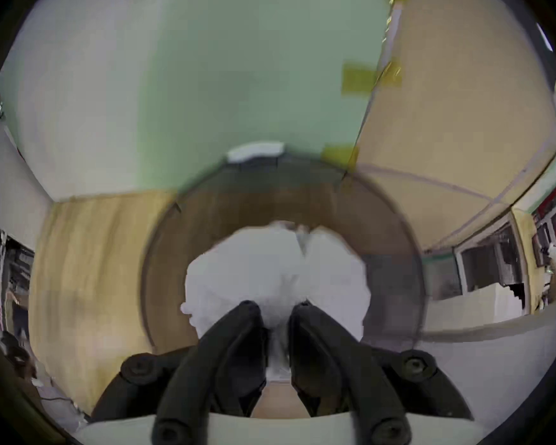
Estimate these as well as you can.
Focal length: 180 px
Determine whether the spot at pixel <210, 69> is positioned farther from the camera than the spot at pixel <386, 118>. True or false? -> false
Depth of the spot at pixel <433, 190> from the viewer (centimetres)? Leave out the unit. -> 50.5
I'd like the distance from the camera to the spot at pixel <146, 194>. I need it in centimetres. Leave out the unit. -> 41.9
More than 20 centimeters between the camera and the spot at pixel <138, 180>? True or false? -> true
